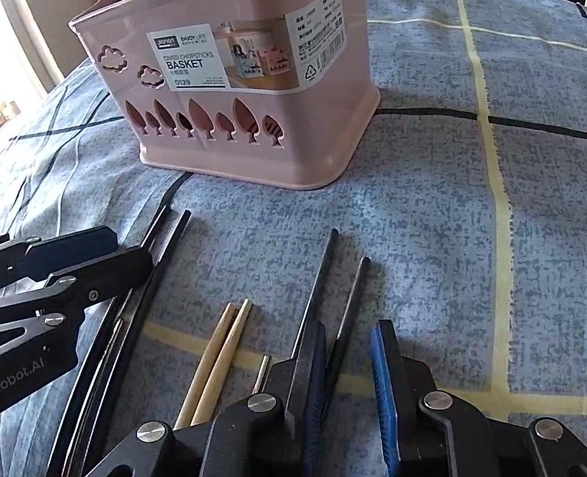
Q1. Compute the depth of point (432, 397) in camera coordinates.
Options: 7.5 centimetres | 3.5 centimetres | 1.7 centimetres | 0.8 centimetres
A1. 7.5 centimetres

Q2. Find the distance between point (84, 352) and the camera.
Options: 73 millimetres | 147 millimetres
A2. 147 millimetres

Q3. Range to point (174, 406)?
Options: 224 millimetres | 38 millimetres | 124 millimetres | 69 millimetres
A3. 124 millimetres

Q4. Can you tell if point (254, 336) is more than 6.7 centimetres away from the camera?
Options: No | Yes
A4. Yes

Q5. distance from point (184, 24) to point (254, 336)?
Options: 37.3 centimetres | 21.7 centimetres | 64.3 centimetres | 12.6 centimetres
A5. 12.6 centimetres

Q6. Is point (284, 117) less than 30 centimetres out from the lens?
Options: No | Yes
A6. Yes

